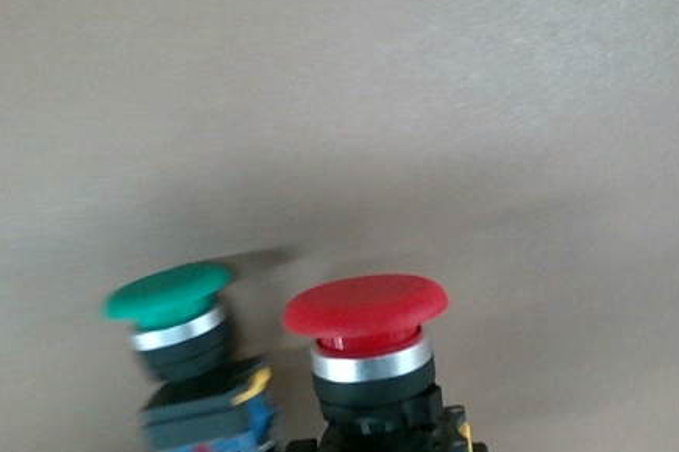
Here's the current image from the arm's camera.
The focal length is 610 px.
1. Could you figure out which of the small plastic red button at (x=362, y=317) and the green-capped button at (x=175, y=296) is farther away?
green-capped button
